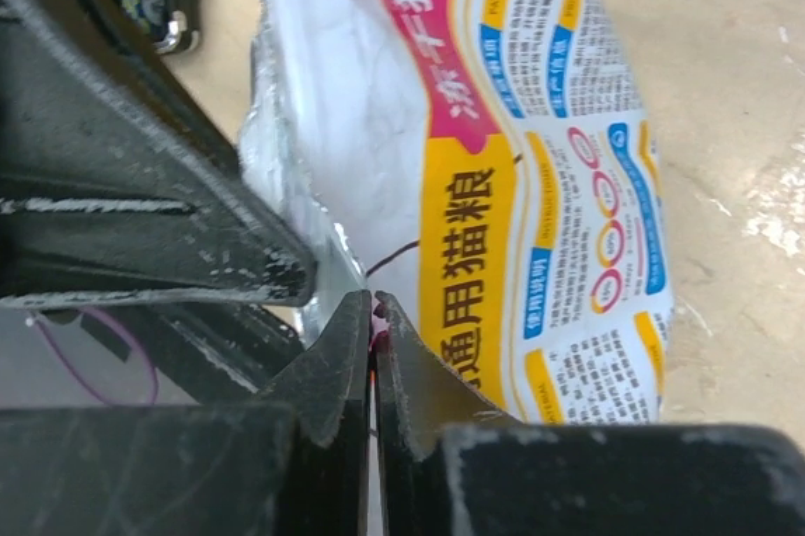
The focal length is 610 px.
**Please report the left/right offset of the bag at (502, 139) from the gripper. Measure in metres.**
0.041 m right

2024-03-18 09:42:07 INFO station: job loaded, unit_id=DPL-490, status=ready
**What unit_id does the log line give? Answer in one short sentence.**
The unit_id is DPL-490.

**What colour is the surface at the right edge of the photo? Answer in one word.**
Beige

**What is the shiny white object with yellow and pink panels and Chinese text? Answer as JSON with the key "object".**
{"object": "cat food bag"}

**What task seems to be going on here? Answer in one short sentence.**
The gripper seems to be grasping or handling a bag of cat food.

